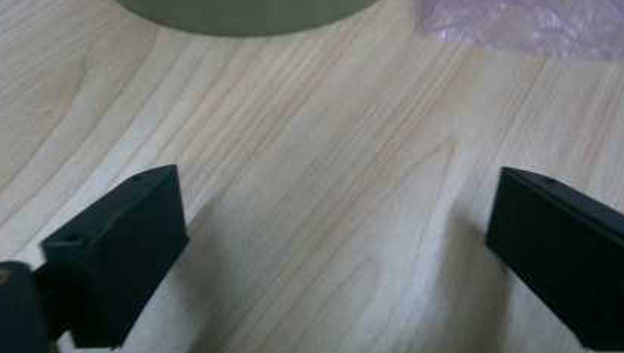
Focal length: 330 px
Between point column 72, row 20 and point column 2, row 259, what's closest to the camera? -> point column 2, row 259
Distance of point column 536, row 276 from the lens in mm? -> about 74 millimetres
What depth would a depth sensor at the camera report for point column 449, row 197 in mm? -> about 103 millimetres
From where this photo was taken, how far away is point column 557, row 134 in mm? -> about 113 millimetres
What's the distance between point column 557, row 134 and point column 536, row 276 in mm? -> about 64 millimetres
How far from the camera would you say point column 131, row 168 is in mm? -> about 106 millimetres
